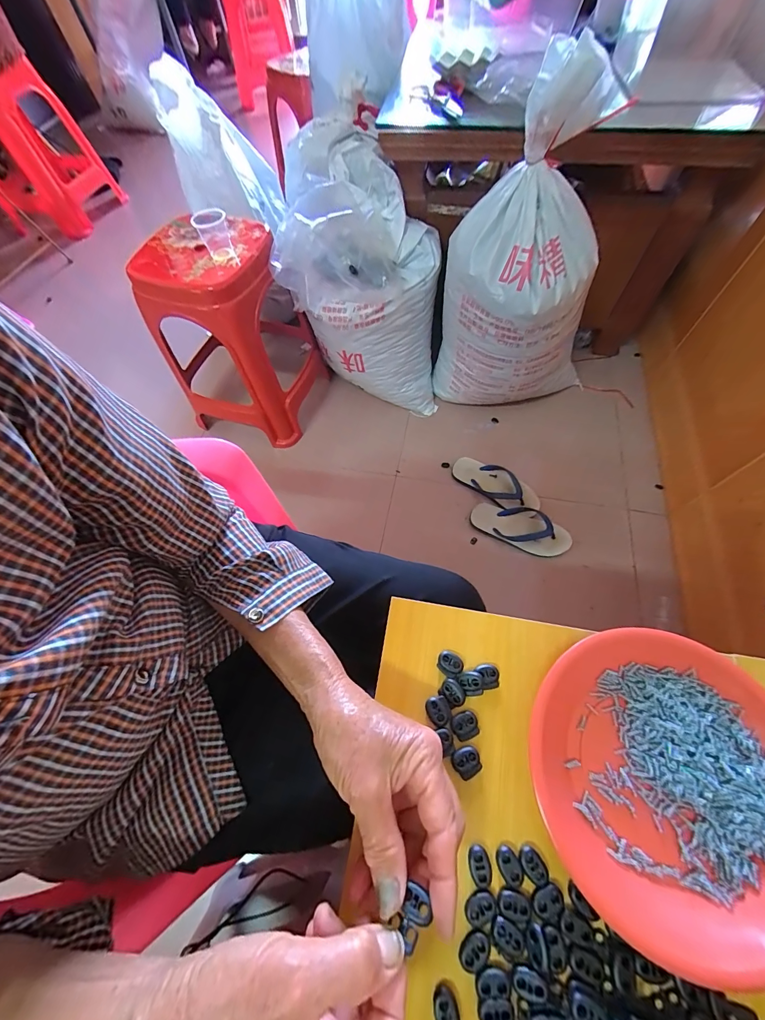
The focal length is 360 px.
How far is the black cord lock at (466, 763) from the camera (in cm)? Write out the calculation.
Endpoints: (458, 748), (473, 777)
Actual size ≈ 2.6 cm
Apparent size = √((473 - 458)² + (777 - 748)²) = 33 px
Distance from the camera = focal length · actual size / apparent size = 360 · 2.6 / 33 = 28.4 cm
